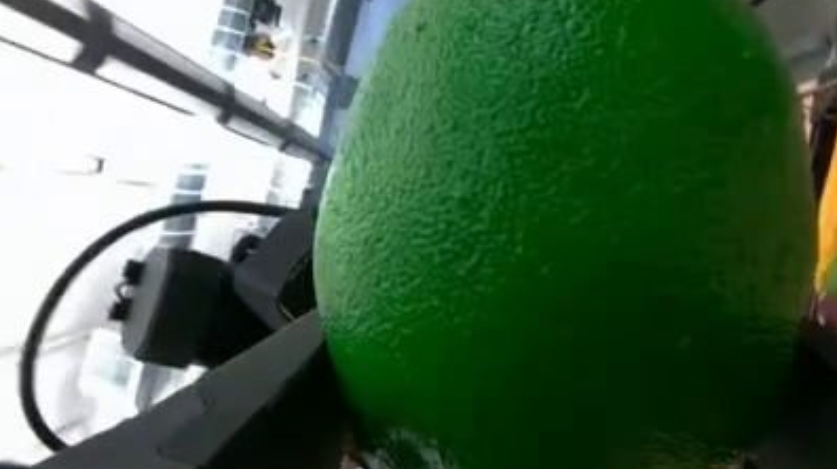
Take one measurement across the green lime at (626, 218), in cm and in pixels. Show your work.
Physical size ~ 6.0 cm
Opposite edges: (313, 256), (810, 196)
Size in the image = sqrt((810 - 313)**2 + (256 - 196)**2) = 501 px
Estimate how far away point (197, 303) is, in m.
0.334
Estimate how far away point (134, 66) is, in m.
2.202
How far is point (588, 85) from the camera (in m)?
0.071
